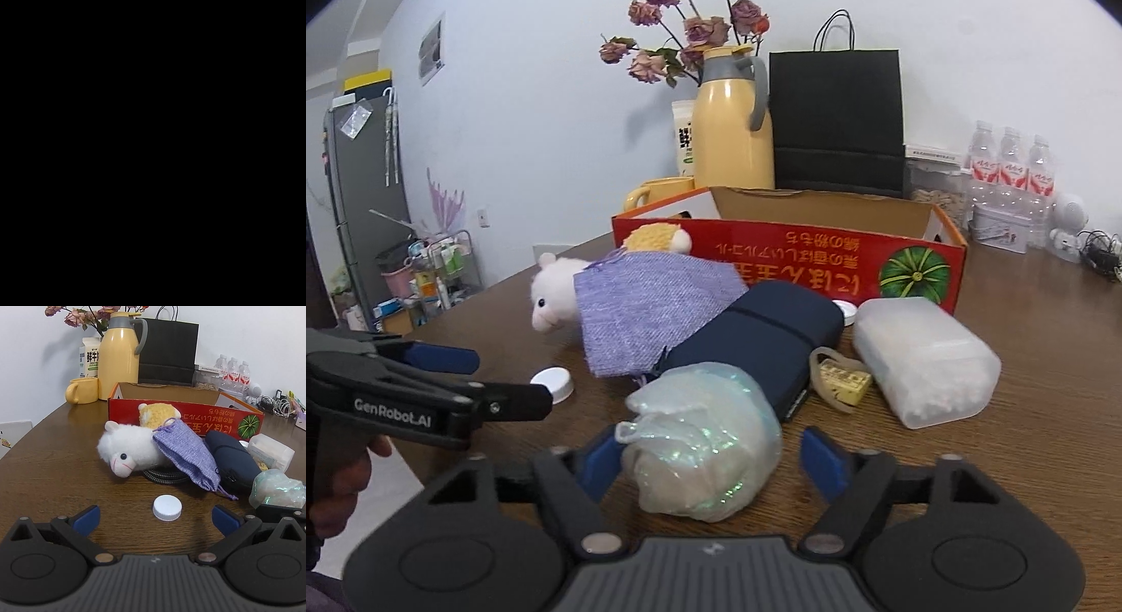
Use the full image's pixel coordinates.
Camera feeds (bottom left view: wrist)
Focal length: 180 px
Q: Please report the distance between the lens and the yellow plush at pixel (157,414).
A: 0.235 meters
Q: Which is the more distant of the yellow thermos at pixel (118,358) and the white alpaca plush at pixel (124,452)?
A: The yellow thermos
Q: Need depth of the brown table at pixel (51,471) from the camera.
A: 0.219 meters
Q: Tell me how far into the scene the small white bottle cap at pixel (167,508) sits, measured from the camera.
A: 0.169 meters
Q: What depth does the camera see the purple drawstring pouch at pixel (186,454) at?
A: 0.183 meters
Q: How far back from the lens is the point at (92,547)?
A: 0.066 meters
